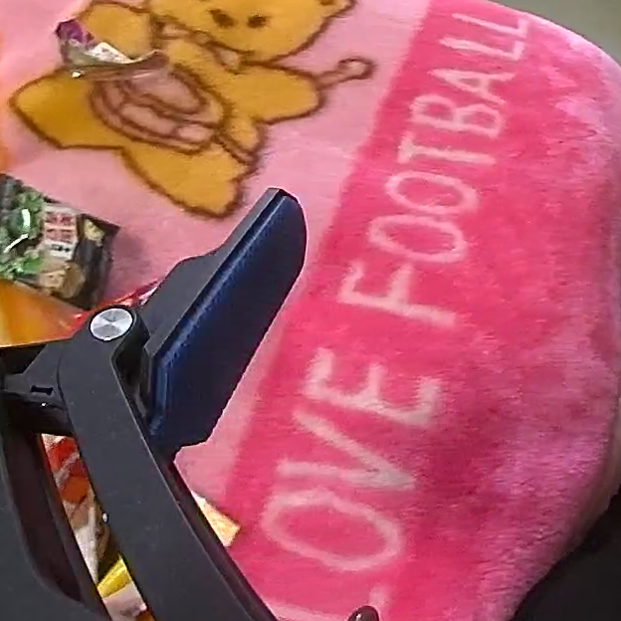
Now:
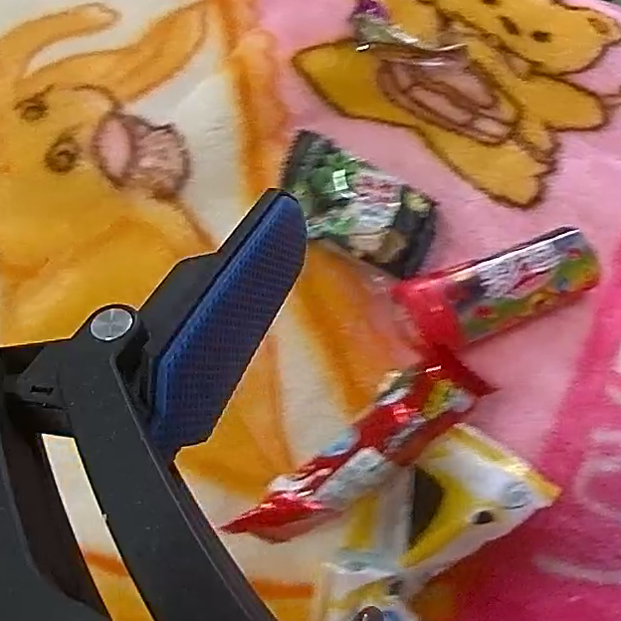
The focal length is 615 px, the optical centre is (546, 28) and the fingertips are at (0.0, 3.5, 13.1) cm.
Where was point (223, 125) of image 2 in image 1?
out of view
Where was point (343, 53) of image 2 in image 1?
[57, 83]
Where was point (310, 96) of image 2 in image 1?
[27, 134]
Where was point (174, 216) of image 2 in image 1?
out of view
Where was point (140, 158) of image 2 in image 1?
out of view
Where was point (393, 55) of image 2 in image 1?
[102, 75]
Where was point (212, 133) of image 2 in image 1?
out of view
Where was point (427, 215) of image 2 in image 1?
[102, 243]
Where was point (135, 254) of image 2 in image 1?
out of view
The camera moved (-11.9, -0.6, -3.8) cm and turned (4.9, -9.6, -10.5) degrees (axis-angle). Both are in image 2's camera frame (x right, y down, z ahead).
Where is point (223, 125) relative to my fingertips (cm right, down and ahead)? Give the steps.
Same point in image 1: out of view, so can't triangulate
Depth ≈ 27.9 cm
Right of the camera ≈ -16.5 cm
Down from the camera ≈ 5.0 cm
Offset = (right, down, depth) − fingertips = (-16.5, 5.0, 27.9) − (0.0, 3.5, 13.1) = (-16.5, 1.5, 14.8) cm
Between the fingers? no
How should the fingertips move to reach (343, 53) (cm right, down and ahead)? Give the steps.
Same point in image 1: (57, 83)
Lens distortion: too large to triangulate
Depth ≈ 35.3 cm
Right of the camera ≈ -12.1 cm
Down from the camera ≈ 1.5 cm
Offset = (right, down, depth) − fingertips = (-12.1, 1.5, 35.3) − (0.0, 3.5, 13.1) = (-12.1, -2.0, 22.2) cm
Between the fingers? no
